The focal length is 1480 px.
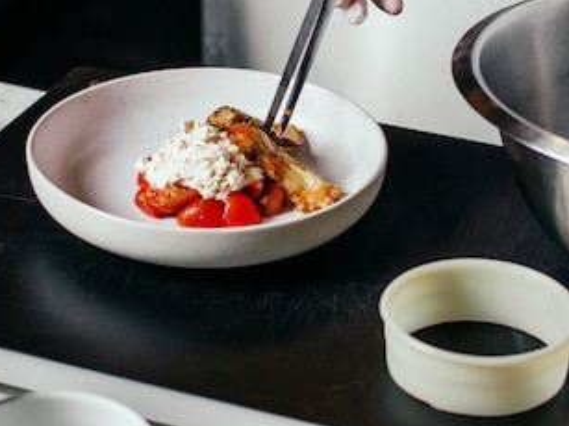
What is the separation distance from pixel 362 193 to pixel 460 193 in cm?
16

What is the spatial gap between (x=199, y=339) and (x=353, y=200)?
153 mm

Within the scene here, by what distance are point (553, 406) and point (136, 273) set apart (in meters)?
0.32

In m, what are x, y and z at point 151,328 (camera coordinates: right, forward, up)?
(-0.09, 1.01, -0.08)

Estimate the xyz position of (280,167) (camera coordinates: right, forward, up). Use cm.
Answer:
(0, 114, 3)

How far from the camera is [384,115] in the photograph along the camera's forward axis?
91.4 inches

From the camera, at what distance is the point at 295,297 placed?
1.05m

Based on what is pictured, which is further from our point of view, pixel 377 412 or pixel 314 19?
pixel 314 19

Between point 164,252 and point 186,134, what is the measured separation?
0.51ft

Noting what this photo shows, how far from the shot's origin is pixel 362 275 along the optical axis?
3.54ft

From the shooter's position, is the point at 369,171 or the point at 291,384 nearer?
the point at 291,384

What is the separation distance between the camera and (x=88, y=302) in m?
1.04

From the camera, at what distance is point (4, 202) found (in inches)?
45.9

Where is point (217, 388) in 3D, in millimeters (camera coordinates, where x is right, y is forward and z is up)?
(-42, 946, -111)

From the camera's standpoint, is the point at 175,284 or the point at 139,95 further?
the point at 139,95

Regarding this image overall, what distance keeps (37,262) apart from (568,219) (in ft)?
1.26

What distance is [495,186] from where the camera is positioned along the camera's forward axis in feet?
3.97

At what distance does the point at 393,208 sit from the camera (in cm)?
117

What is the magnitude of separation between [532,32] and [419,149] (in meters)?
0.18

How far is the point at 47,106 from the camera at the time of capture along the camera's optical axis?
131 centimetres

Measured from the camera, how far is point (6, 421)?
0.77m
